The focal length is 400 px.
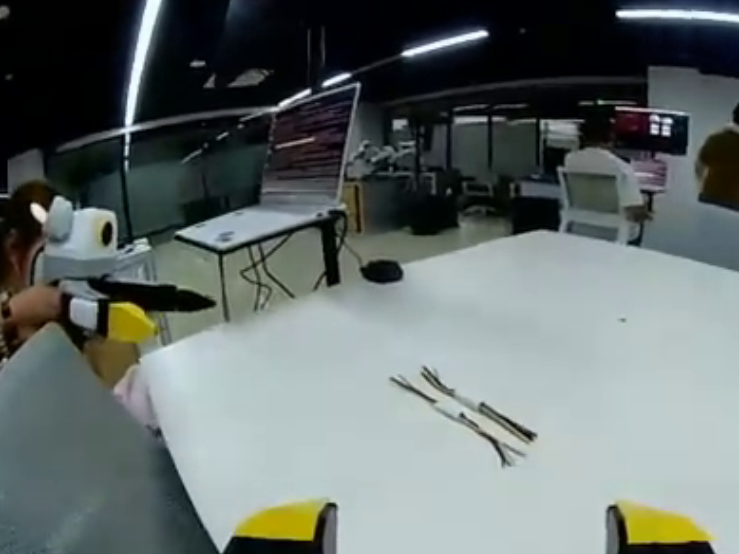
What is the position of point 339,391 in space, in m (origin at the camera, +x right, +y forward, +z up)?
(-0.036, 0.428, -0.123)

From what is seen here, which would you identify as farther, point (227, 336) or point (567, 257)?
point (567, 257)

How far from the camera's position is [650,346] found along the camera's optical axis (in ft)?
1.438

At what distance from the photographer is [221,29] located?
149.70 inches

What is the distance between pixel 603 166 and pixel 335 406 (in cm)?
231.1

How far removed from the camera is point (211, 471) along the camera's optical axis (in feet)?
1.044

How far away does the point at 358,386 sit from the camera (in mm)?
435

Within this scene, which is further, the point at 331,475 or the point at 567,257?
the point at 567,257

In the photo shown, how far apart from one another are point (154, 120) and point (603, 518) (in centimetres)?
637.0

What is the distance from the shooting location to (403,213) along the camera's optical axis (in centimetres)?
515.3

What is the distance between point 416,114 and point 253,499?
5833 mm

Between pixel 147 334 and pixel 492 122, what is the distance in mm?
5554

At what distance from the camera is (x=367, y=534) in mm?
240

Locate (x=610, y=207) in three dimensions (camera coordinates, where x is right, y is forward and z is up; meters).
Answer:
(1.425, 2.109, 0.470)

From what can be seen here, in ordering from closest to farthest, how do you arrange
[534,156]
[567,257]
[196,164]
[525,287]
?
1. [525,287]
2. [567,257]
3. [534,156]
4. [196,164]

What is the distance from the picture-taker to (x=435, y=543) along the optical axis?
224 millimetres

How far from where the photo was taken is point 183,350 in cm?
58.4

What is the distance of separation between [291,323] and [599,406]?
1.530ft

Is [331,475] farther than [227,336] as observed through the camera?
No

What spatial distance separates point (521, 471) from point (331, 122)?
28.18 inches

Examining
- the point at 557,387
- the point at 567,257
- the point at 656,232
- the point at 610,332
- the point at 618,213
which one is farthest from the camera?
the point at 656,232

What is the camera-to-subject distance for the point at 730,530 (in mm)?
155

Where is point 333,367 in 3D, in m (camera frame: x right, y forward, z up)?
(-0.046, 0.483, -0.108)
